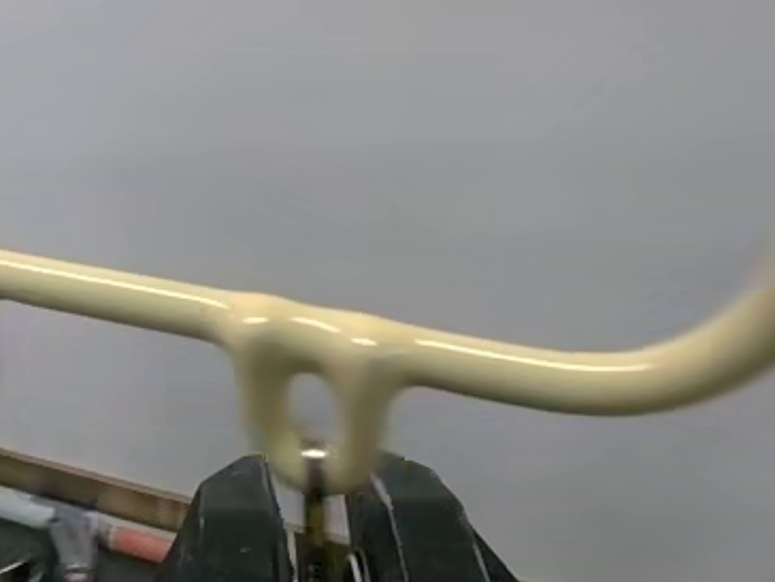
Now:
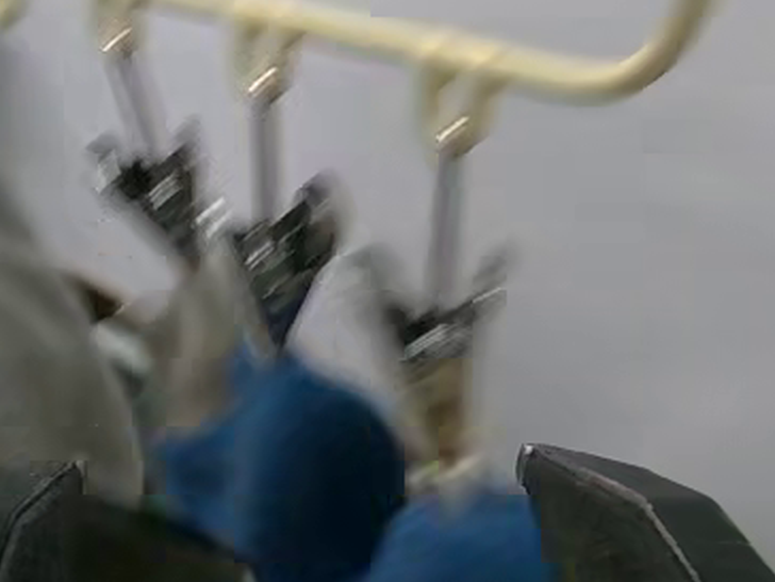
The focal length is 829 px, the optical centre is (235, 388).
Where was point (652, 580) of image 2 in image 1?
on the gripper
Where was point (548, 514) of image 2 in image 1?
on the gripper
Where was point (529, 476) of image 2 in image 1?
on the gripper
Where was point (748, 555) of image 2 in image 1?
on the gripper
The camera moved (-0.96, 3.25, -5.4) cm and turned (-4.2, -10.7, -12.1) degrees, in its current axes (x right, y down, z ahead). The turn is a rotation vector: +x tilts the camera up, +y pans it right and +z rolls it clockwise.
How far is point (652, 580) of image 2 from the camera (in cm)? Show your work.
In image 1: it moves with the camera, so can't triangulate
Depth by eye: about 7.5 cm
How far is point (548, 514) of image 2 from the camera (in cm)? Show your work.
In image 1: it moves with the camera, so can't triangulate
Depth by eye: about 10.1 cm
